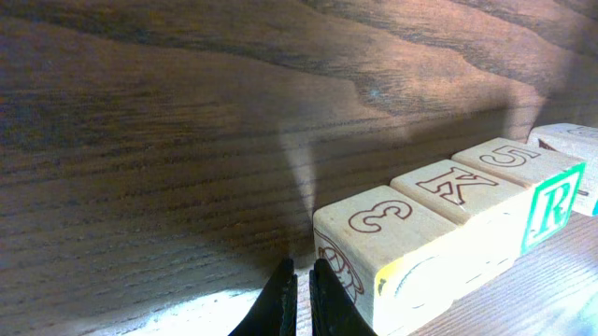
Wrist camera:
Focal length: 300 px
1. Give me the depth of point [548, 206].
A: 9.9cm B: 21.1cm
A
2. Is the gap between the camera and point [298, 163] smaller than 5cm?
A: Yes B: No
B
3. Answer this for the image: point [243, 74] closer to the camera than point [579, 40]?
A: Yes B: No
A
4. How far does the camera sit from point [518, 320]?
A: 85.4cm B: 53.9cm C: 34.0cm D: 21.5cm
D
